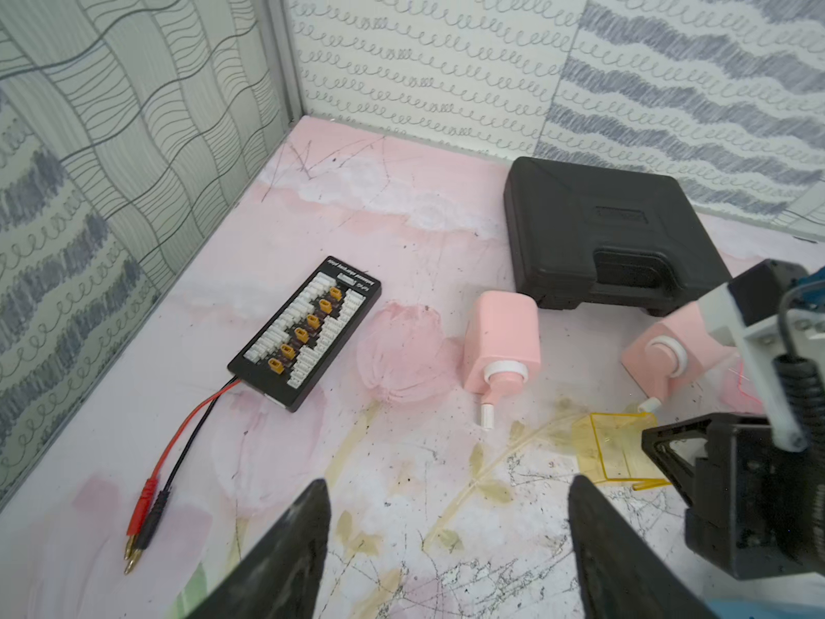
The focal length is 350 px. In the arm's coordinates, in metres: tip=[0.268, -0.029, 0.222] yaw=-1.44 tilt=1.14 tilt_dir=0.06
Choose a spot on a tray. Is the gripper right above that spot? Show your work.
Tray: pixel (612, 447)
Spot straight below the gripper: (411, 556)
Error right in the image ≈ 0.181 m
Error up in the image ≈ 0.078 m
Image right, in the arm's axes = (cos(yaw), sin(yaw)) = (cos(-1.44), sin(-1.44)) = (0.130, -0.991)
Image up, in the arm's axes = (-sin(yaw), cos(yaw)) = (0.991, 0.130)
Move = error right * image right + error up * image up = 0.181 * (0.130, -0.991) + 0.078 * (0.991, 0.130) = (0.101, -0.169) m
Target = tip + move = (0.268, -0.029) + (0.101, -0.169) = (0.369, -0.198) m
Distance to move = sqrt(0.101^2 + (-0.169)^2) = 0.197 m
Lined up (within 0.02 m)? 0.197 >= 0.02, so no
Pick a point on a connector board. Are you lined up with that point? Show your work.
Connector board: pixel (309, 332)
Spot straight below the gripper: (411, 556)
Error right in the image ≈ -0.106 m
Error up in the image ≈ 0.159 m
Image right, in the arm's axes = (cos(yaw), sin(yaw)) = (cos(-1.44), sin(-1.44)) = (0.130, -0.991)
Image up, in the arm's axes = (-sin(yaw), cos(yaw)) = (0.991, 0.130)
Move = error right * image right + error up * image up = -0.106 * (0.130, -0.991) + 0.159 * (0.991, 0.130) = (0.144, 0.126) m
Target = tip + move = (0.268, -0.029) + (0.144, 0.126) = (0.412, 0.097) m
Distance to move = sqrt(0.144^2 + 0.126^2) = 0.191 m
Lined up (within 0.02 m)? 0.191 >= 0.02, so no
